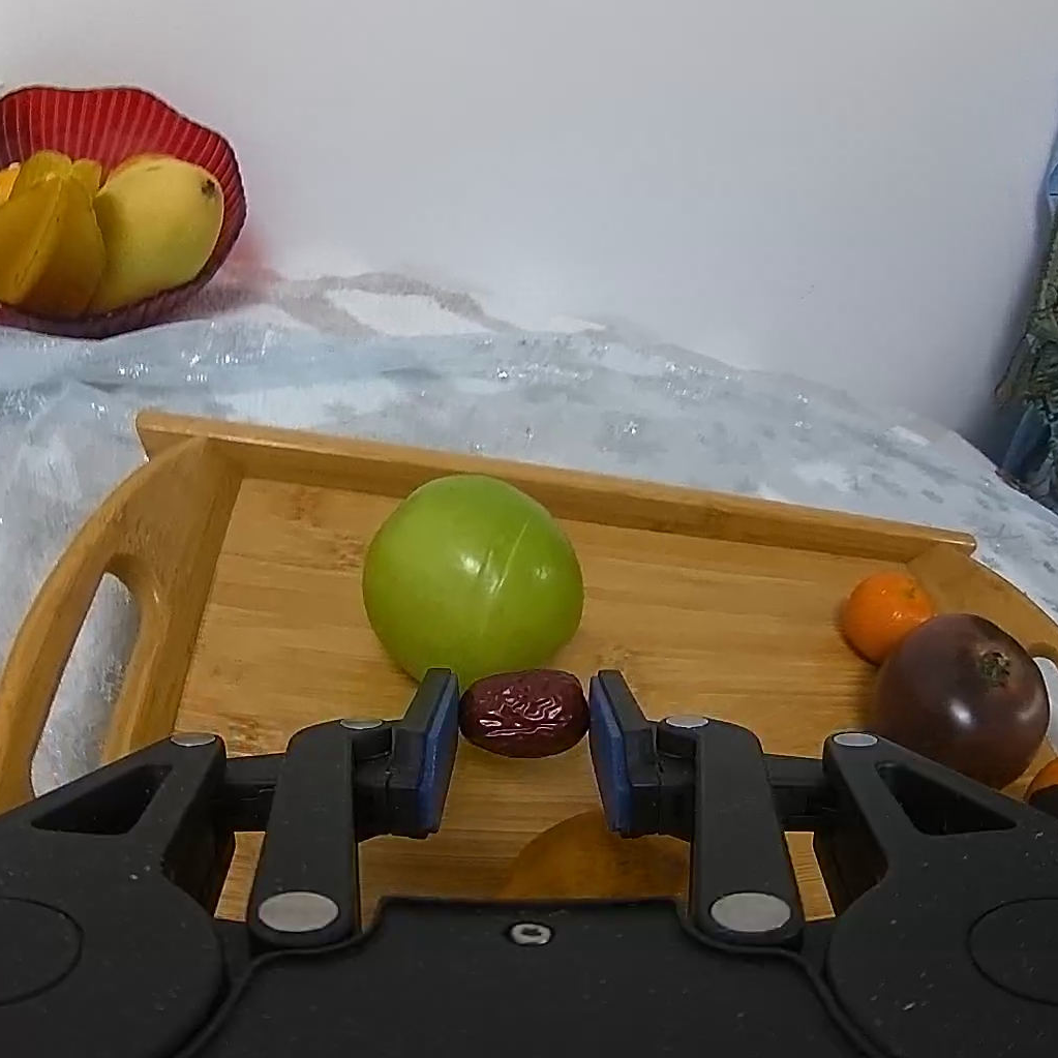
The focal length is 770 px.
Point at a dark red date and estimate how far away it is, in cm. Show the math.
Location: (523, 727)
Endpoints: (518, 671), (527, 758)
Size in pixels = √((527 − 518)² + (758 − 671)²) = 87 px
True size ≈ 1.7 cm
Depth = focal length × true size / size in pixels = 770 × 1.7 / 87 = 15.0 cm
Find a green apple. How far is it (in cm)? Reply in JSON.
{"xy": [474, 593], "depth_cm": 19.2}
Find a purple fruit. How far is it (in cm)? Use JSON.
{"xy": [963, 699], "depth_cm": 21.1}
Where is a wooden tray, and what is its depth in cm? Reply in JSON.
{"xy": [285, 596], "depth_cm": 23.6}
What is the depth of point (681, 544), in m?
0.311
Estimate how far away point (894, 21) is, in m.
0.497
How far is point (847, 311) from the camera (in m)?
0.652
